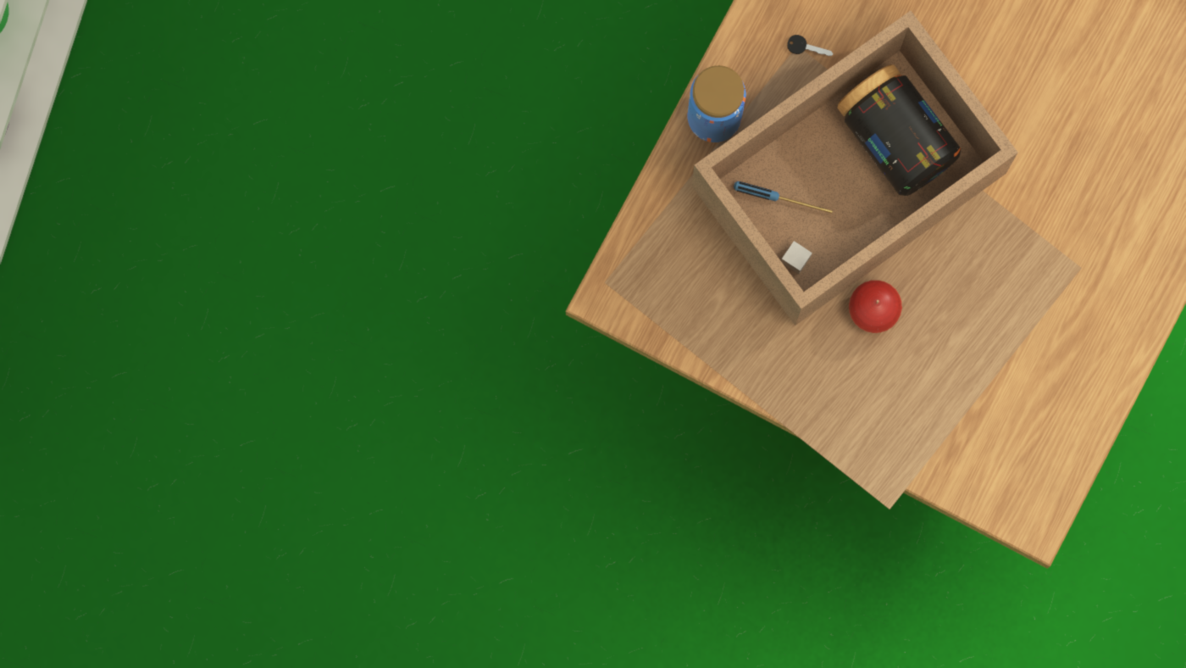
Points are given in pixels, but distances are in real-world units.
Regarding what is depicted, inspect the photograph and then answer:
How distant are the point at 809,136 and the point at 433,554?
100.3 centimetres

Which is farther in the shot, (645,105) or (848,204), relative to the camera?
(645,105)

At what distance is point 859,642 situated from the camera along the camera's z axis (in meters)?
4.990

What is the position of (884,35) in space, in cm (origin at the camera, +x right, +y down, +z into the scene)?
(32.6, -33.4, 418.3)

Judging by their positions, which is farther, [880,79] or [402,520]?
[402,520]

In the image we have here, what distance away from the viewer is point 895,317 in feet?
13.819

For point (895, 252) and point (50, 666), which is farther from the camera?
point (50, 666)

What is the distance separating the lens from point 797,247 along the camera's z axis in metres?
4.240

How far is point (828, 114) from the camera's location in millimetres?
4288

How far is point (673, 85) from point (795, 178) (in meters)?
0.853

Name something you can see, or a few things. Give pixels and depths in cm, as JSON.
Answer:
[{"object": "key", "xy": [802, 46], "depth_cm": 430.0}]

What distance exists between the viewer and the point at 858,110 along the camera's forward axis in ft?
13.816

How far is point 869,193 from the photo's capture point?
4.274 m

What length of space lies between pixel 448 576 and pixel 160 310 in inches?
20.94

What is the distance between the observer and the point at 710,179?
163.68 inches

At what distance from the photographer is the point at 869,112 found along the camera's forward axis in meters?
4.205

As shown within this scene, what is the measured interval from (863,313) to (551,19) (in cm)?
106.4

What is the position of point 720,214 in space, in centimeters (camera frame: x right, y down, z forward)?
(14.4, -13.4, 422.3)
